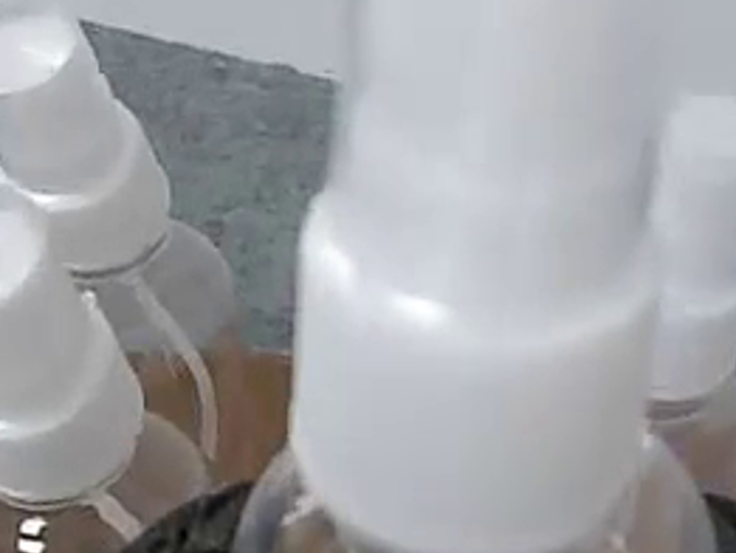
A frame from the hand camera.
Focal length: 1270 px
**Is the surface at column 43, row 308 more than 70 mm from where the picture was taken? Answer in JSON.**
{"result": true}

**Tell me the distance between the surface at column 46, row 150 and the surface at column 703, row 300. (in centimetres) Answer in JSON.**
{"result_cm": 9.2}

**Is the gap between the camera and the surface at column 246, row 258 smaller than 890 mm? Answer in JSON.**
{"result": true}

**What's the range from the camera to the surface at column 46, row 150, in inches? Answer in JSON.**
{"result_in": 7.1}

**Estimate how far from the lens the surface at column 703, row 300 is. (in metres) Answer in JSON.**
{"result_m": 0.169}

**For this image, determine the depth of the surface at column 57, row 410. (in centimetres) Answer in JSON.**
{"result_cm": 15.8}

